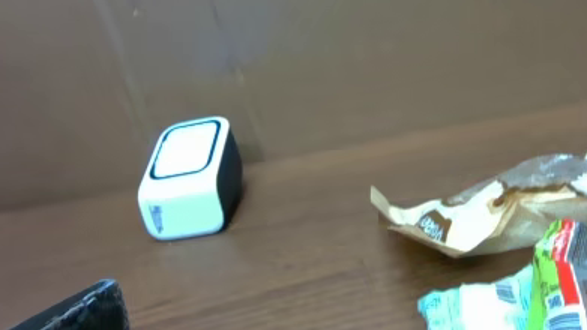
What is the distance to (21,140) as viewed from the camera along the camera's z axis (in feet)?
2.380

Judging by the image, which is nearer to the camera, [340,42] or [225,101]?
[340,42]

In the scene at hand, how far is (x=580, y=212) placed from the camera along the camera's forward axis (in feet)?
1.060

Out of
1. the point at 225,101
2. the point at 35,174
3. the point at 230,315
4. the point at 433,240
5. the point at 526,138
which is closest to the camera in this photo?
the point at 433,240

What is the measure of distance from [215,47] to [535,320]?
48.7cm

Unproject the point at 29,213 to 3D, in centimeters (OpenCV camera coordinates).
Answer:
(-36.3, 6.6, 73.6)

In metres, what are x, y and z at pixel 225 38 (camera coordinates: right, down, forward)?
(-0.082, -0.159, 0.614)

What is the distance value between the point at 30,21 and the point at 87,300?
654 millimetres

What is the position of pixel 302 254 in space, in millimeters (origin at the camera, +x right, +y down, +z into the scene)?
(10, 81, 456)

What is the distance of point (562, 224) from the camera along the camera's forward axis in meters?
0.308

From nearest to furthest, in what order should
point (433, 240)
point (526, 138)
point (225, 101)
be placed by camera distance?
point (433, 240) < point (526, 138) < point (225, 101)

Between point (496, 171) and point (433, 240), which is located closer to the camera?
point (433, 240)

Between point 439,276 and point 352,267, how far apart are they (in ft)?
0.249

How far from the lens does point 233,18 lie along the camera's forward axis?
600mm

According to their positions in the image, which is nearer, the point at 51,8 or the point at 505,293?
the point at 505,293

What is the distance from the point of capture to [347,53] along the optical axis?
1.952 feet

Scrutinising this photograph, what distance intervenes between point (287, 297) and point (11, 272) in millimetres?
357

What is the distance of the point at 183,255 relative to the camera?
0.515 metres

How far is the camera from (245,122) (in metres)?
0.664

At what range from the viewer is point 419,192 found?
488 millimetres

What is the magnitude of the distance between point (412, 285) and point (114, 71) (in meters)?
0.480

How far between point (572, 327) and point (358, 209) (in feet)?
0.881

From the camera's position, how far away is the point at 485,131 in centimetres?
56.3
